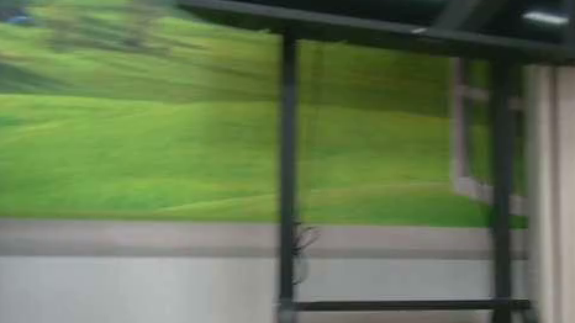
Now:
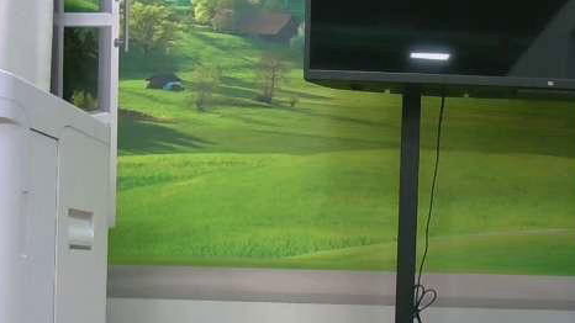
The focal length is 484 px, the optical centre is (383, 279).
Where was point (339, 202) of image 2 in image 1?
[216, 153]
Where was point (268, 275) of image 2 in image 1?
[138, 228]
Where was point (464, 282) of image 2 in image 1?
[346, 234]
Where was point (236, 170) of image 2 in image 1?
[100, 116]
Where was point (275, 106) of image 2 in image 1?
[144, 52]
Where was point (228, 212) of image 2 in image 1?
[91, 161]
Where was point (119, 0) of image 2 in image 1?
out of view
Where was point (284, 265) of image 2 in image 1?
[156, 218]
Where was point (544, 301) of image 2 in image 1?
[423, 251]
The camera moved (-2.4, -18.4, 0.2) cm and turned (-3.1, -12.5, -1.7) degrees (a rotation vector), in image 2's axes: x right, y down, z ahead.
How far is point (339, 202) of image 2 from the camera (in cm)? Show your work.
Same point in image 1: (216, 153)
Lens distortion: small
With the camera's turn undone = (216, 153) rotated by (3.1, 12.5, 1.7) degrees = (330, 128)
Disparity in y = 128 - 202 = -74 px
Pixels from centre = 128 - 279 = -151 px
Depth = (focal length * move down - pixels from centre * move ahead) / disparity = (484 * (-18.4) - (-151) * 0.2) / (-74) = (-8905.6 - (-30.2)) / (-74) = -8875.4 / (-74) = 119.9 cm
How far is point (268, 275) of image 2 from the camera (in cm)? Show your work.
Same point in image 1: (138, 228)
Lens distortion: small
With the camera's turn undone = (138, 228) rotated by (3.1, 12.5, 1.7) degrees = (260, 201)
Disparity in y = 201 - 275 = -74 px
Pixels from centre = 201 - 279 = -78 px
Depth = (focal length * move down - pixels from centre * move ahead) / disparity = (484 * (-18.4) - (-78) * 0.2) / (-74) = (-8905.6 - (-15.6)) / (-74) = -8890 / (-74) = 120.1 cm
